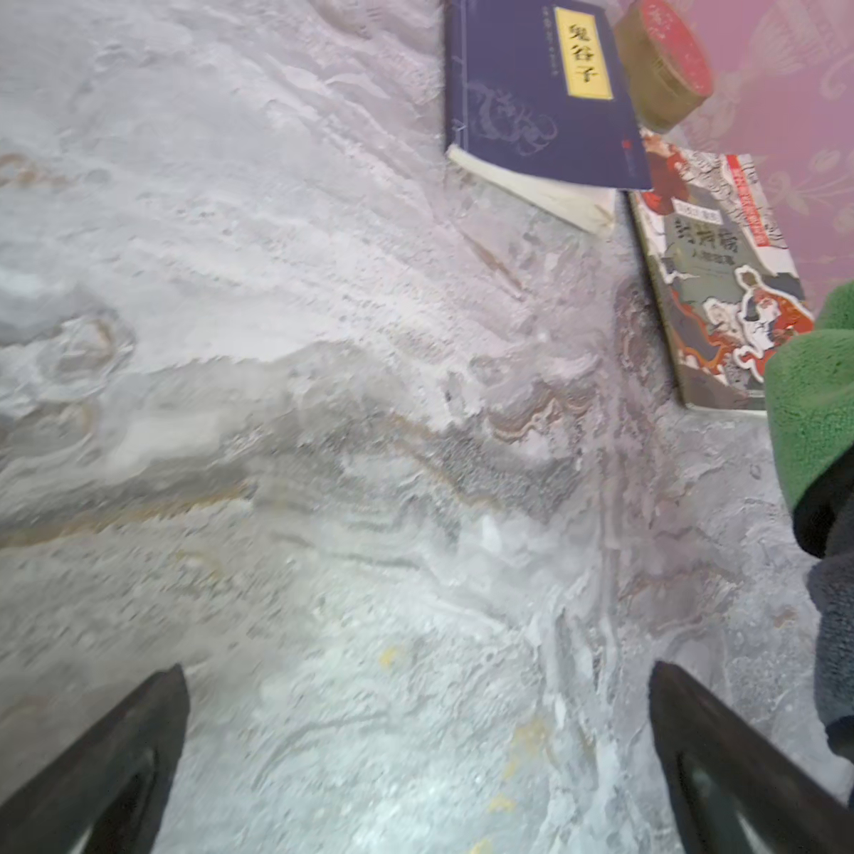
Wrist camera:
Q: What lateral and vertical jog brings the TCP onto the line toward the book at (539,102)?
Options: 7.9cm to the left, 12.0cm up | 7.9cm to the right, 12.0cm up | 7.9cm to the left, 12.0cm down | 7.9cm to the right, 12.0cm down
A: 7.9cm to the right, 12.0cm up
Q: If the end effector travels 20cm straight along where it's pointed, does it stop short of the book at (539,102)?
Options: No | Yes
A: Yes
